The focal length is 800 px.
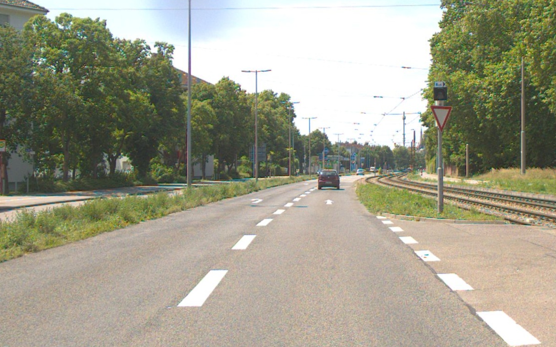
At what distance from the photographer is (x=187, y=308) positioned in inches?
339

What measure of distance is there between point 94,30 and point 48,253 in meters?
44.4

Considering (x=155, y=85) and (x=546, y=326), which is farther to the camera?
(x=155, y=85)

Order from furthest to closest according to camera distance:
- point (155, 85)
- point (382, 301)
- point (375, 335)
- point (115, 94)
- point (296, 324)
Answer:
1. point (155, 85)
2. point (115, 94)
3. point (382, 301)
4. point (296, 324)
5. point (375, 335)

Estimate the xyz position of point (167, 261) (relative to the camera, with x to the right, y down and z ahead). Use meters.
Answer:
(-1.85, 1.41, 13.65)

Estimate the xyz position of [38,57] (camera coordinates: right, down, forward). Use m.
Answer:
(-15.91, -7.40, 54.06)

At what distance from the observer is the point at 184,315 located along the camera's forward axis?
827 cm

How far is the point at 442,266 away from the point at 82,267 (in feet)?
18.5

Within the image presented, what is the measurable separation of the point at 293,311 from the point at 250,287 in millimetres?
1980

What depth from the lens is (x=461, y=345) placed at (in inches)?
263

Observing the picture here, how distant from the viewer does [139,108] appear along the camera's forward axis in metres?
68.8

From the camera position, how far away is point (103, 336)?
729cm

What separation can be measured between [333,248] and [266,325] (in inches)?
294

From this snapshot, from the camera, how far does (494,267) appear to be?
1150 centimetres

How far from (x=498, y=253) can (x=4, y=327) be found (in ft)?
26.9

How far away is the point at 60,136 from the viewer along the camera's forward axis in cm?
5947

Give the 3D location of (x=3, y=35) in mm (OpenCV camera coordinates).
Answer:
(-17872, -8603, 53160)

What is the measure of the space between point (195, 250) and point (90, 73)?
51016 millimetres

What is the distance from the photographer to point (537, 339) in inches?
262

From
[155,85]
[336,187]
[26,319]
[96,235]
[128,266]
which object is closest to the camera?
[26,319]

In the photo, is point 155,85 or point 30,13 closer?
point 30,13

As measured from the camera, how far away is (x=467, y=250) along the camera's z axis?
1393 centimetres

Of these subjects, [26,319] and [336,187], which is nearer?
[26,319]
